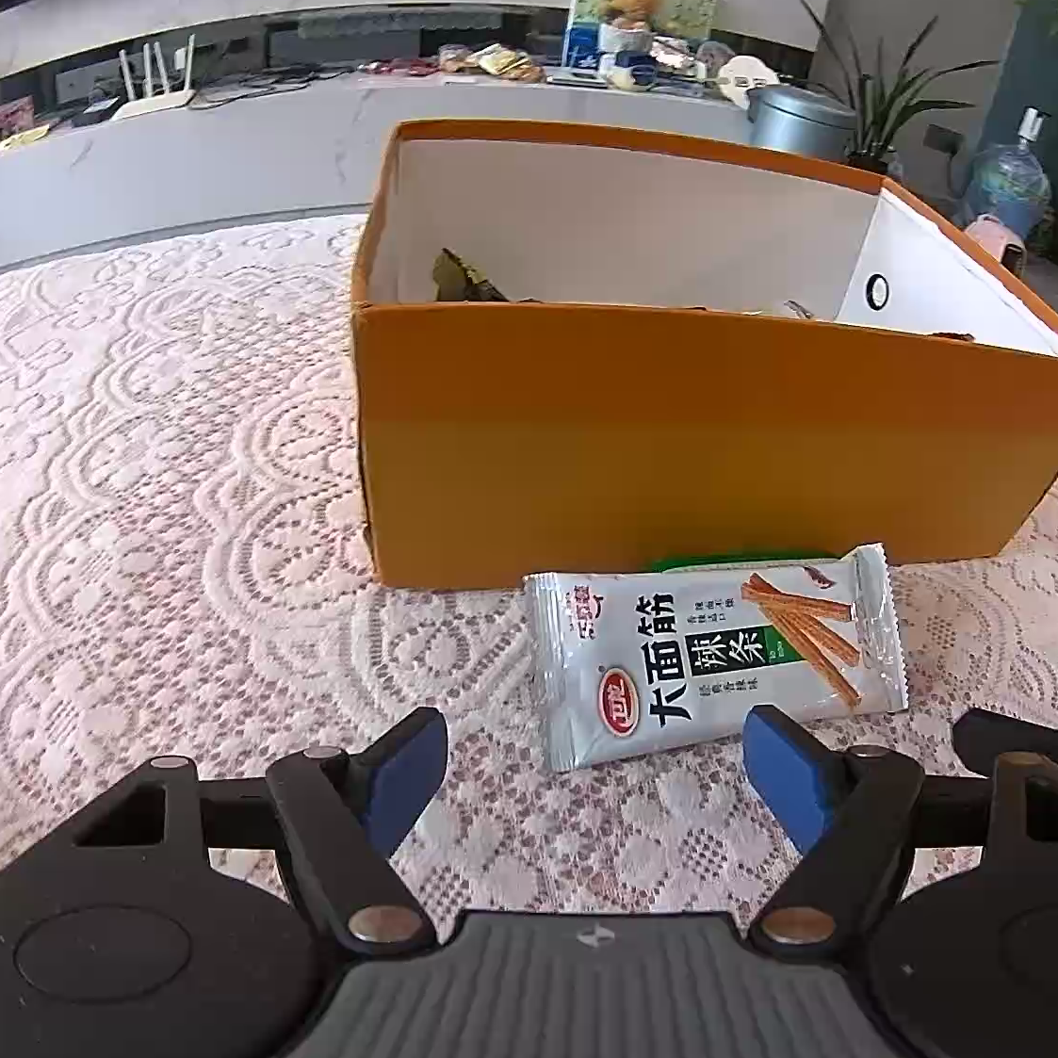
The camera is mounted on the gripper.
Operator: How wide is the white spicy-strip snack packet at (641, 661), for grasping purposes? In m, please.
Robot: Looks like 0.056 metres.
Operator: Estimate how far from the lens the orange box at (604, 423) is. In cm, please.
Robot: I'd say 20.6 centimetres.
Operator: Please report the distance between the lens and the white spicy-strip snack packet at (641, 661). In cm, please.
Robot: The camera is 22.5 centimetres from the white spicy-strip snack packet at (641, 661).
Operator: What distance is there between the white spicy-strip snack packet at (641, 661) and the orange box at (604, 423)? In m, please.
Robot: Looks like 0.077 metres.
